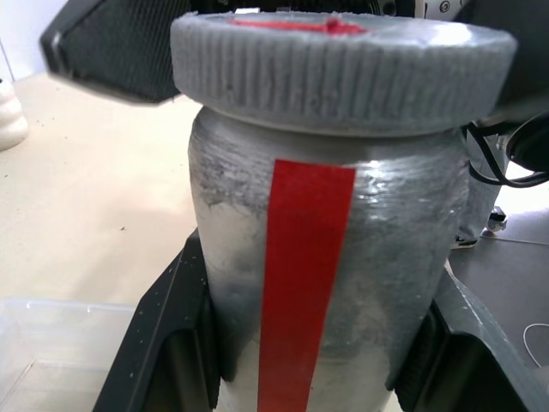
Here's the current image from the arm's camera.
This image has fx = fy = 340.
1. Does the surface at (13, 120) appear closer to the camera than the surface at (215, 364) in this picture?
No
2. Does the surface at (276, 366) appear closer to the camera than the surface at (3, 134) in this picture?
Yes
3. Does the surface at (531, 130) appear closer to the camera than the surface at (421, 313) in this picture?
No
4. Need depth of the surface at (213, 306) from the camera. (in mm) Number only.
65
